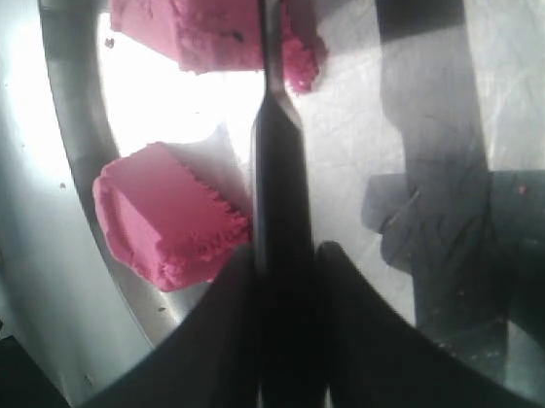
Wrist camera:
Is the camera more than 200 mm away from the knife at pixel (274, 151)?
Nope
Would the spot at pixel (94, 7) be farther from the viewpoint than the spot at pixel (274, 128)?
Yep
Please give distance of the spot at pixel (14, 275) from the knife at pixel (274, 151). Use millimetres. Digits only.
561
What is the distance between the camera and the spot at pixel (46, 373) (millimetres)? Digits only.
577
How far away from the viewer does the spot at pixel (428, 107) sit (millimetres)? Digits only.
106
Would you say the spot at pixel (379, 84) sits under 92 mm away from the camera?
Nope
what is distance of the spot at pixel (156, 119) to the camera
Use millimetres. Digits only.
206
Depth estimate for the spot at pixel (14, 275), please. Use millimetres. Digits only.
570
